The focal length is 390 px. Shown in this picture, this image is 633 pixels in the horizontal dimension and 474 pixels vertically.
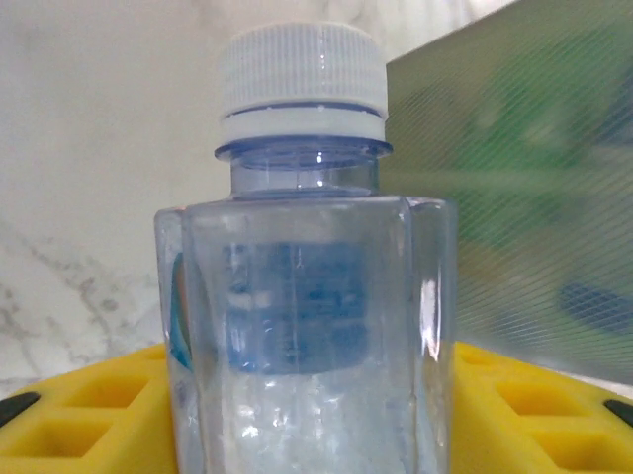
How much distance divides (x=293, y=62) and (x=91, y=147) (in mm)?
111

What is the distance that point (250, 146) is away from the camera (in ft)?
0.22

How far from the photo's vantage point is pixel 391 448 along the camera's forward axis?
0.06 m

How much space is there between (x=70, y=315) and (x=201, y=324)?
0.10 m

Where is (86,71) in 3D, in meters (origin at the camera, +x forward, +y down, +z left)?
(0.140, -0.060, 0.083)

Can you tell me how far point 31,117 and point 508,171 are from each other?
181mm

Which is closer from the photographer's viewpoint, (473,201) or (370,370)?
(370,370)

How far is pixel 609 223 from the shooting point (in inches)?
5.66

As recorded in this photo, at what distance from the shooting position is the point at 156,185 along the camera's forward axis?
157mm

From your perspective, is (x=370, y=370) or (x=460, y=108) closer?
(x=370, y=370)

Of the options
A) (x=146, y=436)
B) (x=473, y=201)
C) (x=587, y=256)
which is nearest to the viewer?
(x=146, y=436)

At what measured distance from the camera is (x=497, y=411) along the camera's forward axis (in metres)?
0.06

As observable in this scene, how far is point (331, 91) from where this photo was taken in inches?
2.41

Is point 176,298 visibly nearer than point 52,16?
Yes

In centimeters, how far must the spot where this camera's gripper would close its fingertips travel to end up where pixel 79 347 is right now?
9.2

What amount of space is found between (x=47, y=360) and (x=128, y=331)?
26 mm

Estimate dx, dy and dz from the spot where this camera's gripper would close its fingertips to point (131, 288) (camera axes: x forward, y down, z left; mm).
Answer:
(52, -9, 71)

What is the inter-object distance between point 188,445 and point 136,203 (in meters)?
0.11

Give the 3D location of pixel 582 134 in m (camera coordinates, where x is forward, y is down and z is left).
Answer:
(0.142, -0.037, -0.099)

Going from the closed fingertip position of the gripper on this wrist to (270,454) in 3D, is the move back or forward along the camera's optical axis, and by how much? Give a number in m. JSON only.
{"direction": "back", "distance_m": 0.036}

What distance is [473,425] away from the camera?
0.205 feet

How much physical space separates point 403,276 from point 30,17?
151 millimetres

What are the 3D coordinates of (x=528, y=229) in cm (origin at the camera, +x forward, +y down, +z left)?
(16.5, -0.2, -9.2)

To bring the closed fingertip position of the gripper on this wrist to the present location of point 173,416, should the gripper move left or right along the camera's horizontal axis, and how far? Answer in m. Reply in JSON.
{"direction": "left", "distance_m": 0.024}

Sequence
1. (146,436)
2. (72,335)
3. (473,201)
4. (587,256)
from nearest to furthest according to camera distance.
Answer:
(146,436)
(72,335)
(587,256)
(473,201)

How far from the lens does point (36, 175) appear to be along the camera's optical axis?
0.13 meters

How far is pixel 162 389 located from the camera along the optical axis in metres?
0.07
